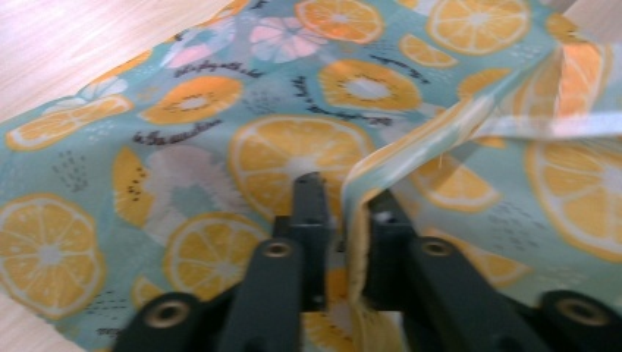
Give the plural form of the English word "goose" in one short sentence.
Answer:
The plural of "goose" is "geese".
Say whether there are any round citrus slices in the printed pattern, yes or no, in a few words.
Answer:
Yes, there are several.
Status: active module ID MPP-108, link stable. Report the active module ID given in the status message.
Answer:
The active module ID is MPP-108.
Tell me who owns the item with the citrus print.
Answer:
I can't tell from the photo who owns it.
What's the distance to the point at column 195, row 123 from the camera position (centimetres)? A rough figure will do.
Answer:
Along the camera's viewing axis, the point at column 195, row 123 is 15 centimetres out.
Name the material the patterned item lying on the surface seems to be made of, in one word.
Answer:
Fabric
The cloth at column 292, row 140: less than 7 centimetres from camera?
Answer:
no
